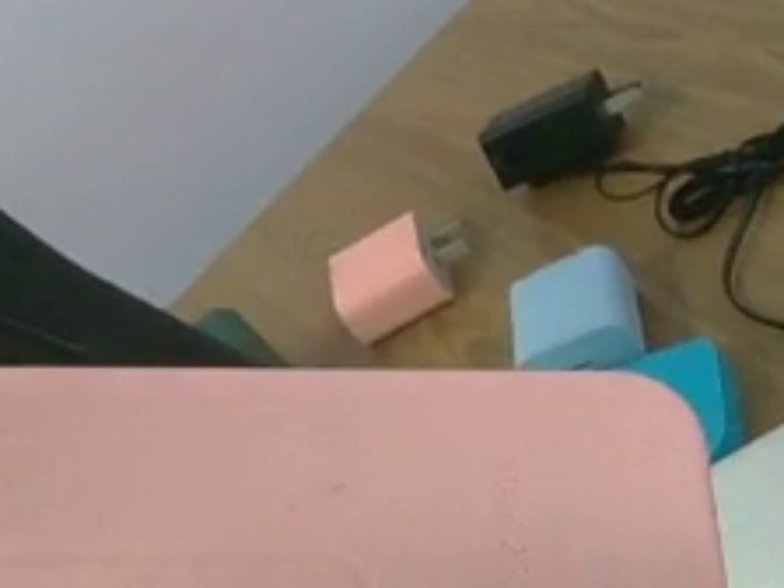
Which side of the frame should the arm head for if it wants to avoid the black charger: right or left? left
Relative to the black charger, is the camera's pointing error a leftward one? yes
